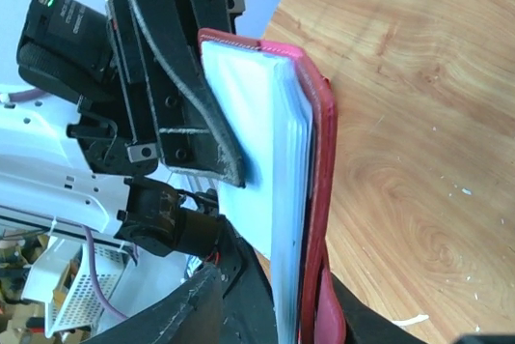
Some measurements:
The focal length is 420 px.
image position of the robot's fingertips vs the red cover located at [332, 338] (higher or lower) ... higher
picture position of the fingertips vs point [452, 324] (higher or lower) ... higher
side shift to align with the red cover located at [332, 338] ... 1.7 centimetres right
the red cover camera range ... 9.6 centimetres
